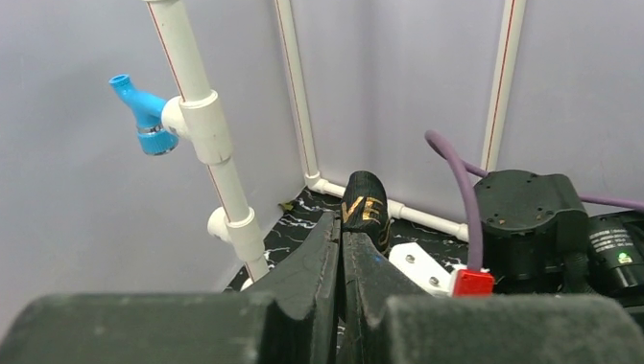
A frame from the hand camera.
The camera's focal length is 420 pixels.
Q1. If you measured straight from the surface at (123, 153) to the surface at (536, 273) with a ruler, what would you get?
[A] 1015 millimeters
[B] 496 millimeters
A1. B

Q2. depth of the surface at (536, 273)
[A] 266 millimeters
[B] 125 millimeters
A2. A

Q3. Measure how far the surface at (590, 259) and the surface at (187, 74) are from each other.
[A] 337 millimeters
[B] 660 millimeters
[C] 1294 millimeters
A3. A

